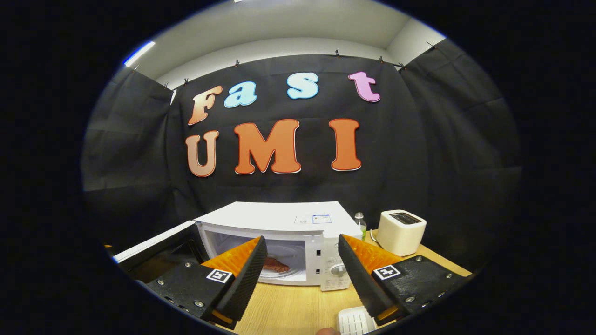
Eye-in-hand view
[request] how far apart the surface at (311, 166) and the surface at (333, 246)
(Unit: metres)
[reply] Approximately 0.526 metres.
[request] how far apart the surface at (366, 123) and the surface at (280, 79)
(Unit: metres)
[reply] Approximately 0.599 metres.
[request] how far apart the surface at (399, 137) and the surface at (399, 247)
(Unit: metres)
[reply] Approximately 0.671 metres.
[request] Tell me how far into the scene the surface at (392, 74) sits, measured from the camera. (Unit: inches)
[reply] Approximately 27.9 inches.
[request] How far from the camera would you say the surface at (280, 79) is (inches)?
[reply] Approximately 29.7 inches.
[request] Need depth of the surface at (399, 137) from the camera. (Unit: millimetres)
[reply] Approximately 705 millimetres.
